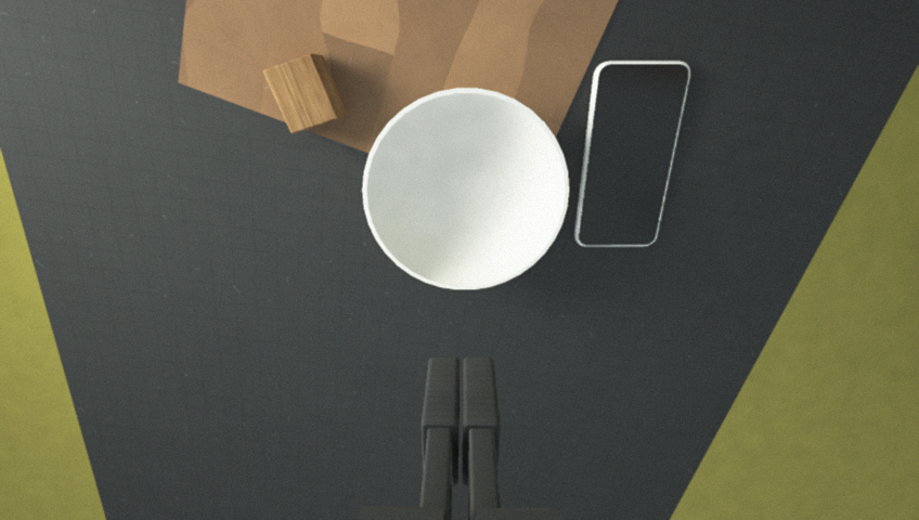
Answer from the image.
left or right for the phone
Answer in a sentence. That's right.
Am I closer to the spot at [96, 89] or to the bowl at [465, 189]? Tell me briefly. the bowl
Gripper needs to go left or right to reach the block? Tell me briefly. Should be left.
The spot at [624, 319], left or right of the fingertips, and how much? (in mm) Tell me briefly. Just about 171 millimetres right.
Still short of the phone after the jaws advance 600 millimetres straight ahead? No
What left-right and up-down translation of the end effector aligns it with the spot at [245, 52], leaving depth alone? (in mm) Answer in a sentence. Move 173 millimetres left and 103 millimetres up to align with the spot at [245, 52].
